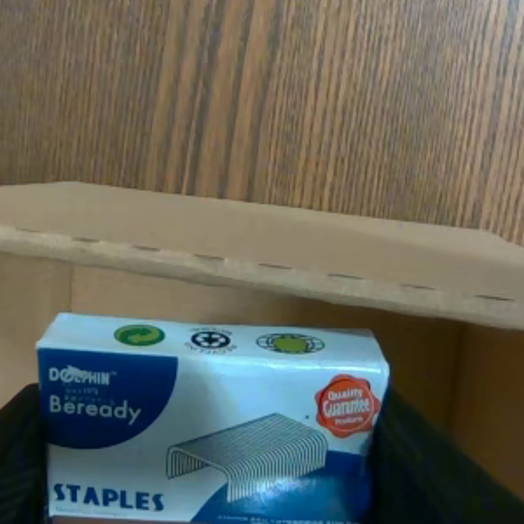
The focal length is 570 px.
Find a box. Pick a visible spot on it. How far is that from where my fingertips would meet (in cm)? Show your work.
Where the fingertips would meet: pixel (206, 412), depth ≈ 9.5 cm
Box: pixel (208, 418), depth ≈ 8.1 cm
Forward = object depth - fingertip depth = 8.1 - 9.5 = -1.4 cm
Right of the fingertips ≈ 0.0 cm
Down from the fingertips ≈ -0.4 cm
Total distance = √(forward² + right² + down²) = √((-1.4)² + 0.0² + (-0.4)²) = 1.5 cm
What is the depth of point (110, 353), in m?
0.080
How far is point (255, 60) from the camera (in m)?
0.180
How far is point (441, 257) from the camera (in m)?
0.112
